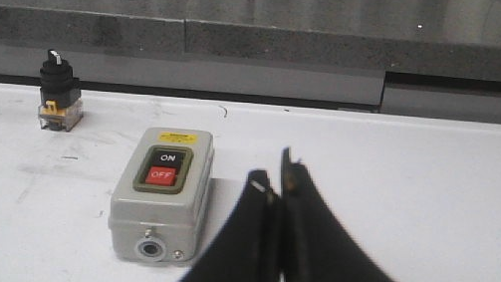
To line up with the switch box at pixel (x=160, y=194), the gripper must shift left.
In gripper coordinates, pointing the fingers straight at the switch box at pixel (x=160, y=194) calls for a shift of 8 centimetres to the left and 12 centimetres down.
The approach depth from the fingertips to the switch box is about 18 centimetres.
